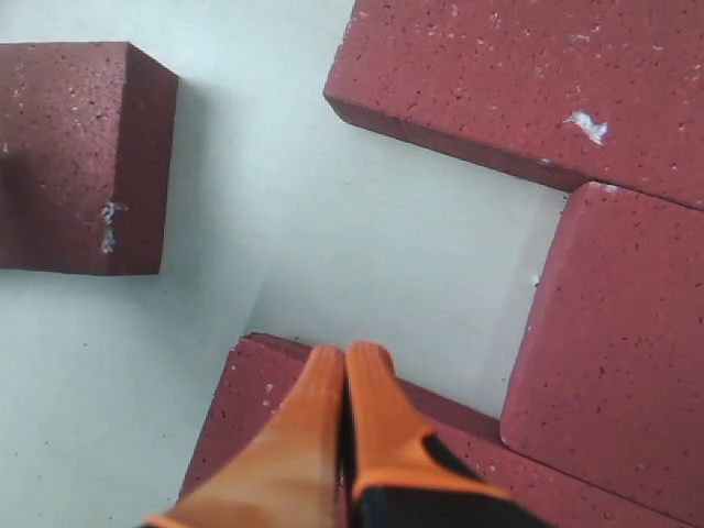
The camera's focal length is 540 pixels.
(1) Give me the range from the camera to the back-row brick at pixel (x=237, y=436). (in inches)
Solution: 10.0 inches
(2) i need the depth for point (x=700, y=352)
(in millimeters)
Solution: 221 millimeters
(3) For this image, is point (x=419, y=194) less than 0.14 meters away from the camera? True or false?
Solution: false
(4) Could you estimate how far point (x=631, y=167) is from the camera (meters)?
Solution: 0.232 meters
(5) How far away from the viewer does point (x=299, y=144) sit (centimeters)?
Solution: 30.7 centimeters
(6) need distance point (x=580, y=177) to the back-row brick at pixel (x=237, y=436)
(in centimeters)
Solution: 19.6 centimeters
